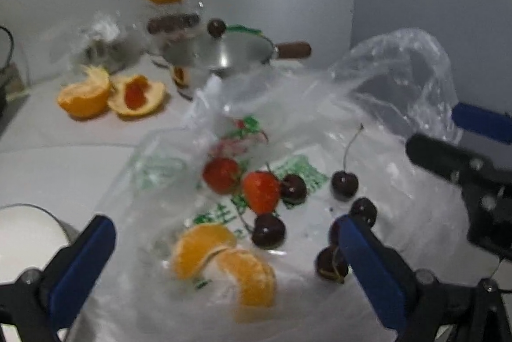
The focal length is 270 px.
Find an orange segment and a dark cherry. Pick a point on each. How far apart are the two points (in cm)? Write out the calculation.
Orange segment: pixel (205, 239), depth ≈ 19.6 cm
Dark cherry: pixel (268, 229), depth ≈ 19.7 cm
Offset in the image plane ≈ 4.9 cm
Depth offset = 19.7 − 19.6 = 0.1 cm
Straight-line distance = √(offset in the image plane² + depth offset²) = √(4.9² + 0.1²) = 4.9 cm
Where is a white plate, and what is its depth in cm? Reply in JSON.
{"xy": [14, 239], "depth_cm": 19.5}
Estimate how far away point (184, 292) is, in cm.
17.7
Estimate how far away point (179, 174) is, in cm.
20.2
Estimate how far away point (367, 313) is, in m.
0.15
